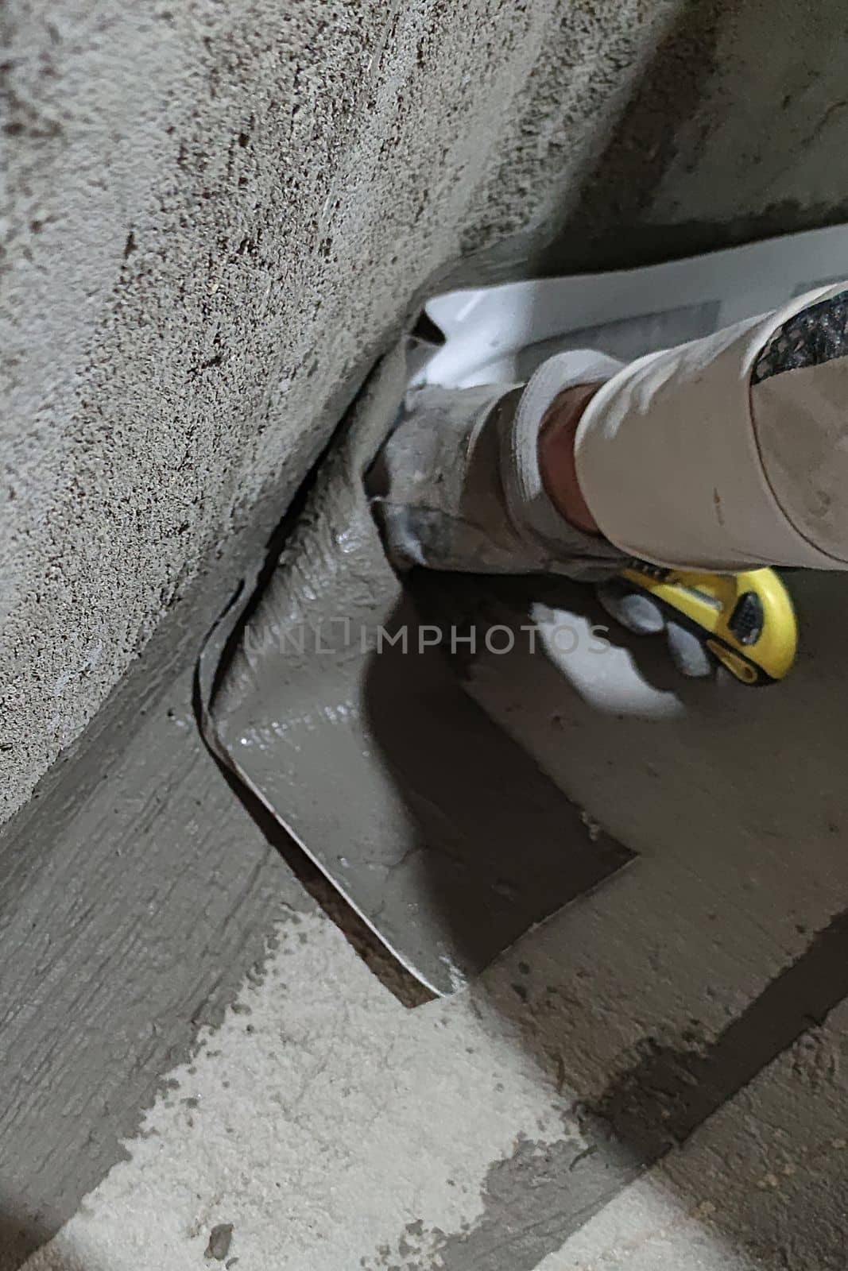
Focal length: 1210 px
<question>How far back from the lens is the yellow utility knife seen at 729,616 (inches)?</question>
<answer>25.2 in</answer>
